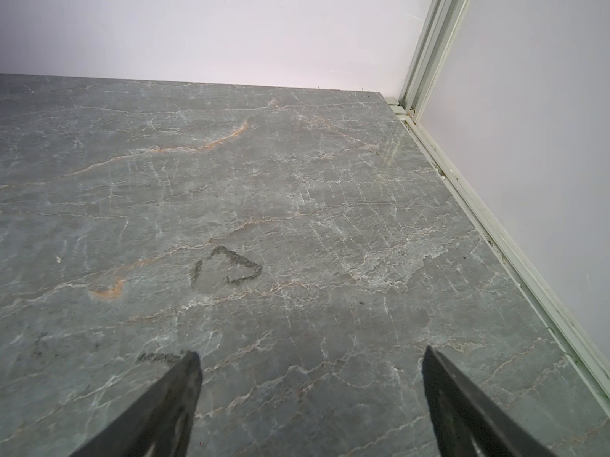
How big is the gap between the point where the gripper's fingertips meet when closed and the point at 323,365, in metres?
0.07

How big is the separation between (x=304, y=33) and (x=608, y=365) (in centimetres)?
45.5

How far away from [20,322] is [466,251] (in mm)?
325

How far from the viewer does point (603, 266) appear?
8.75 inches

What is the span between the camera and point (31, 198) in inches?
8.46

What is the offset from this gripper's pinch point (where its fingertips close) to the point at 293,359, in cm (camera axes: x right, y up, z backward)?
(-1.0, -2.7, -6.5)

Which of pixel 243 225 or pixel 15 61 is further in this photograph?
pixel 15 61

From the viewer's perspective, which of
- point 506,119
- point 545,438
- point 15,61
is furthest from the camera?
point 15,61

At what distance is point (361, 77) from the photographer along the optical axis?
0.42 m

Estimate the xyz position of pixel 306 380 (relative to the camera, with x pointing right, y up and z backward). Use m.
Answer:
(0.001, -0.084, -0.155)

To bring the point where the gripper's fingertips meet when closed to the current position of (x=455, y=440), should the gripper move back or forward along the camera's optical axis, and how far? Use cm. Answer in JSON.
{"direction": "back", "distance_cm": 1.7}

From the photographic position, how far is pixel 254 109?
0.34m

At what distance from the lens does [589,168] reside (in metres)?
0.23

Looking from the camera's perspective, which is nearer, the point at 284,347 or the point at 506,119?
the point at 284,347

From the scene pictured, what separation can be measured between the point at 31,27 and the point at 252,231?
0.37 m

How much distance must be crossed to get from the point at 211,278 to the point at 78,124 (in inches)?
9.59

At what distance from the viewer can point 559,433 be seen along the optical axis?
150 millimetres

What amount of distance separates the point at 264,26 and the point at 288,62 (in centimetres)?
5.2

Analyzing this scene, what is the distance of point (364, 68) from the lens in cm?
40.9

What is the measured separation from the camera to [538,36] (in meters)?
0.26

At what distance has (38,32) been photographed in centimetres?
31.2

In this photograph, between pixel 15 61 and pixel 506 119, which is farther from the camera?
pixel 15 61

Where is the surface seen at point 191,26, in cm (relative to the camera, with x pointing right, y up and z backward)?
(-14.9, 24.8, -33.5)

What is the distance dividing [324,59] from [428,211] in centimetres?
28.0

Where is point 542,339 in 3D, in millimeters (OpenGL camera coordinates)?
(173, -76, -184)

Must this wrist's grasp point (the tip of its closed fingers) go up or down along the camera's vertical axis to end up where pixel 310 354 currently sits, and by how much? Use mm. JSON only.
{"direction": "down", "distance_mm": 26}

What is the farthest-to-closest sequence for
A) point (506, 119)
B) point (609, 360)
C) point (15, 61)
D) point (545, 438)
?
point (15, 61) → point (506, 119) → point (609, 360) → point (545, 438)
